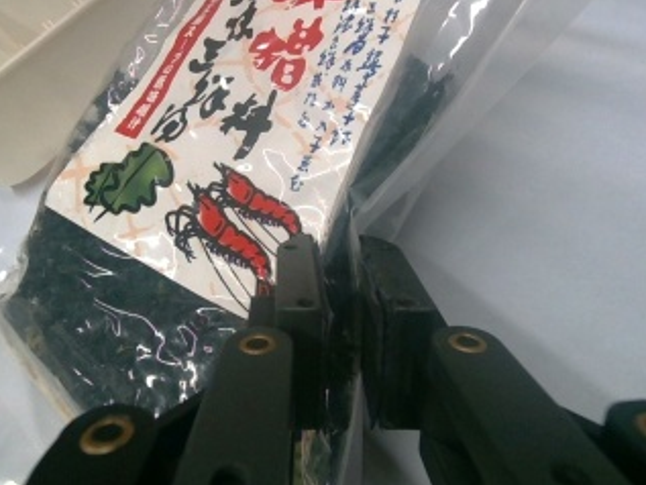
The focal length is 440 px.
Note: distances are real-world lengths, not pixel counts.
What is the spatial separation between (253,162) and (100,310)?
6.3cm

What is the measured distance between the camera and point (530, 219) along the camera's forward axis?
5.16 inches

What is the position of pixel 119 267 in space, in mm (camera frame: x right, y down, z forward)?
(-62, 8, 132)

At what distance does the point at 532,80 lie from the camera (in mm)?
158

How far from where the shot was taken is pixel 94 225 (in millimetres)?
145

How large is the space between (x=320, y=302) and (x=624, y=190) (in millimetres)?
101

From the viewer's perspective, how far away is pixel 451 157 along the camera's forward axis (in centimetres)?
15.1

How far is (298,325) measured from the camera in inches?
2.93

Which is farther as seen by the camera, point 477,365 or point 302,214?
point 302,214

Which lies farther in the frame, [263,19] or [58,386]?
[263,19]

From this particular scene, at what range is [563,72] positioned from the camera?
15.6 centimetres

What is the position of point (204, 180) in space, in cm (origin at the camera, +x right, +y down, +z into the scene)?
(-3.5, -1.9, 13.0)

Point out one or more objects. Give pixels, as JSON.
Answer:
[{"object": "film", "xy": [202, 190]}]

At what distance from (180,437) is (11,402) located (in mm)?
137

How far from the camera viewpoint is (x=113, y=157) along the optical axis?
0.157 meters

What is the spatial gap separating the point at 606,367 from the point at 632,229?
39 mm

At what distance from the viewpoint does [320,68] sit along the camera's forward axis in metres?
0.128

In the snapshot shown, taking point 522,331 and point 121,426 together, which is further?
point 522,331
